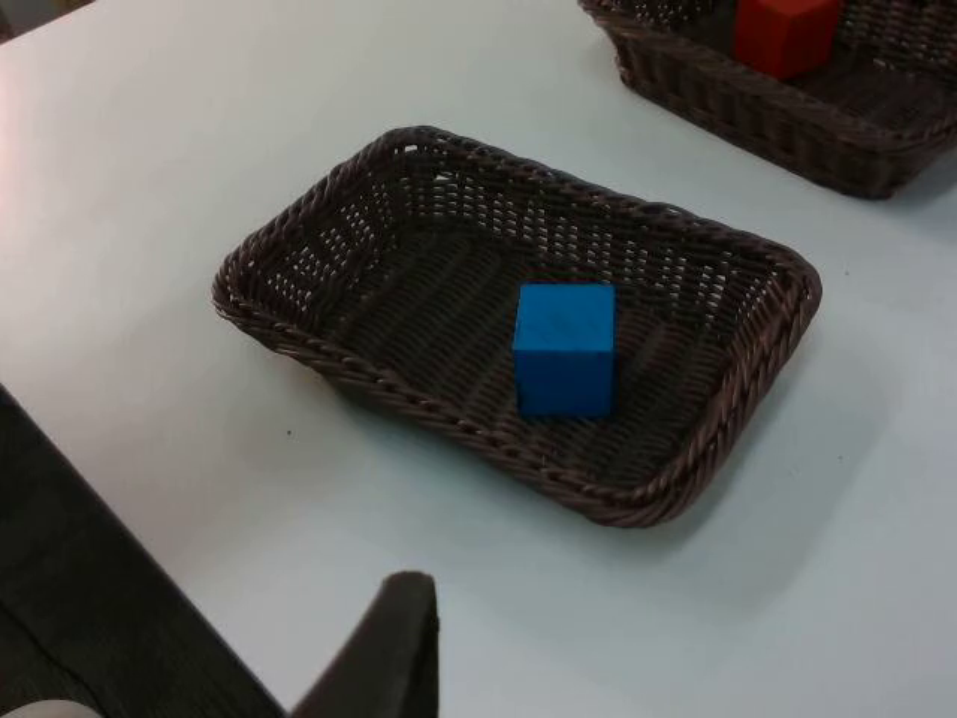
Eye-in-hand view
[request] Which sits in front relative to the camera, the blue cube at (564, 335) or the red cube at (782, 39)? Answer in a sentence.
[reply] The blue cube is closer to the camera.
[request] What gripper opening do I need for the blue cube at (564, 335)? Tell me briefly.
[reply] Best guess: 48 millimetres.
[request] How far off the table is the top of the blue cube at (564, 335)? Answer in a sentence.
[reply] It reaches 65 millimetres.
